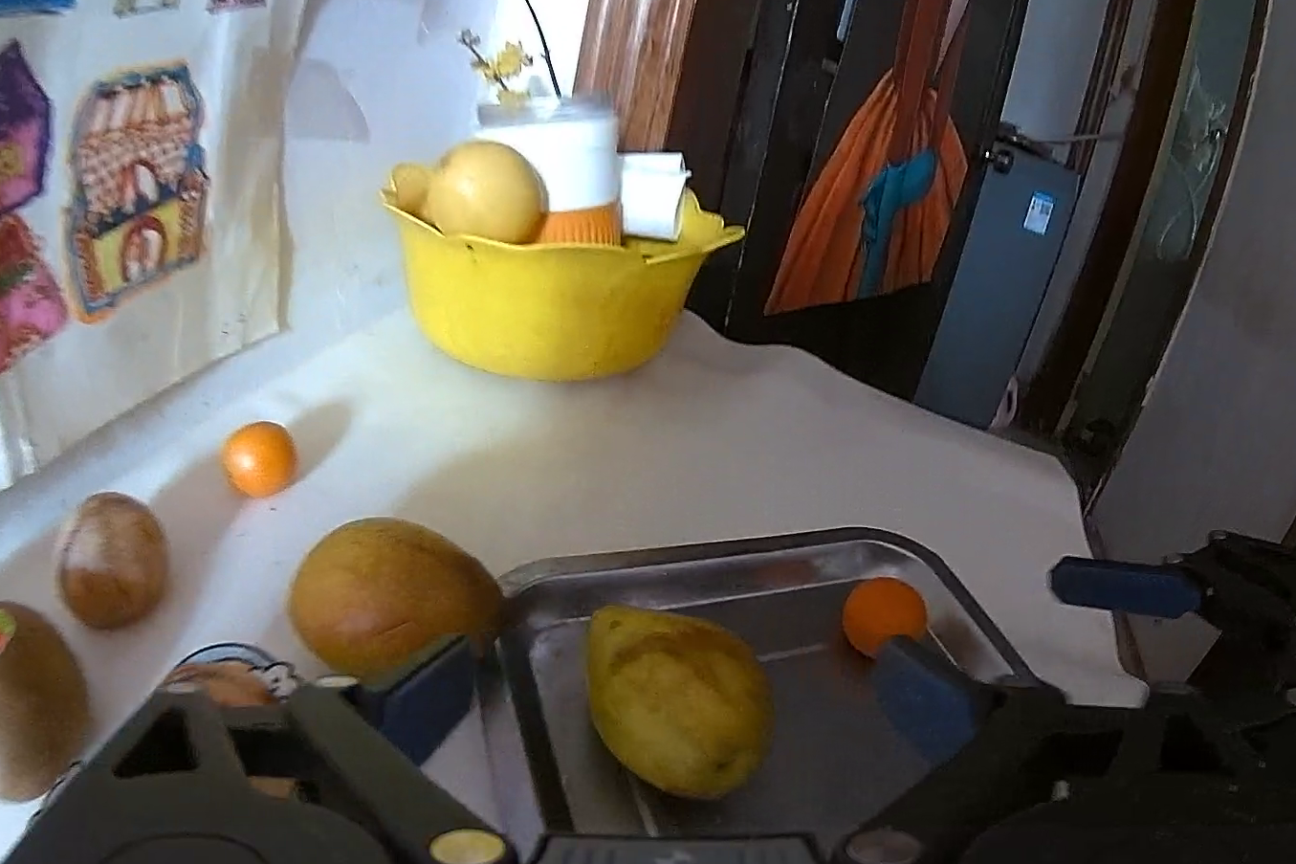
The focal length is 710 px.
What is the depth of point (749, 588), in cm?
28.8
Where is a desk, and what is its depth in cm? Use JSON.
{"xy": [669, 460], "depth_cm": 36.8}
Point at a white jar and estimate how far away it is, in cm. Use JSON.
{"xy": [573, 157], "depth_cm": 34.6}
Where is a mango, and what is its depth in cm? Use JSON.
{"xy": [681, 703], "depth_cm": 18.2}
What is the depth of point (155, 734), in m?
0.074
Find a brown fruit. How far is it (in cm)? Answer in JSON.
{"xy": [112, 559], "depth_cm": 18.8}
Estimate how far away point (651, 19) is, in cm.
41.9
